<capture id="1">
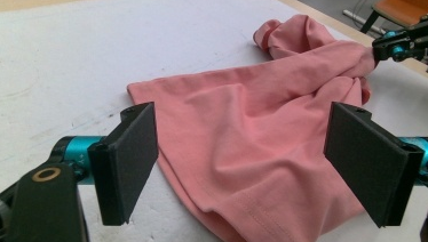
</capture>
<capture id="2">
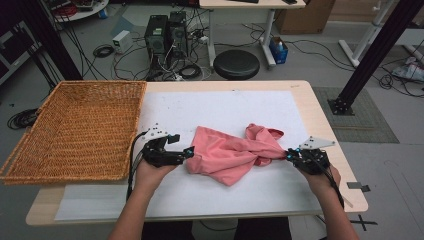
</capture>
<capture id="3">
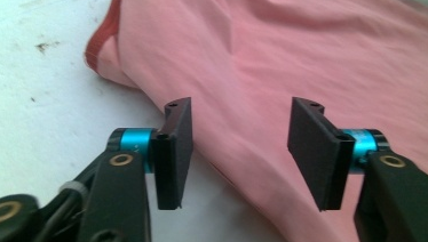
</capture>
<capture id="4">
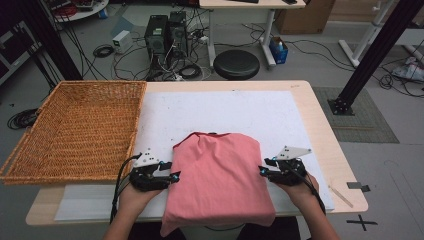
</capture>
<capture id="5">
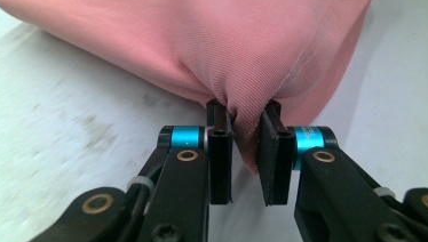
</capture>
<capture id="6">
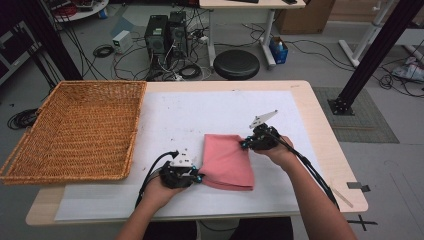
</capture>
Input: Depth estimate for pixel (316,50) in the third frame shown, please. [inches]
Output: 7.6 in, roughly.
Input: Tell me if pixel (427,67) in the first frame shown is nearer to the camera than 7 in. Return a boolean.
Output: false
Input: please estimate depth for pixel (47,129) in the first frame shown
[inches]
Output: 7.6 in or so.
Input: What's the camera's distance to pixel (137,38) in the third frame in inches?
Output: 5.0 in from the camera.
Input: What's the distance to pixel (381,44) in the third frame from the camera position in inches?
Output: About 8.4 in.
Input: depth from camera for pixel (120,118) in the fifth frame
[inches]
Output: I'd say 5.2 in.
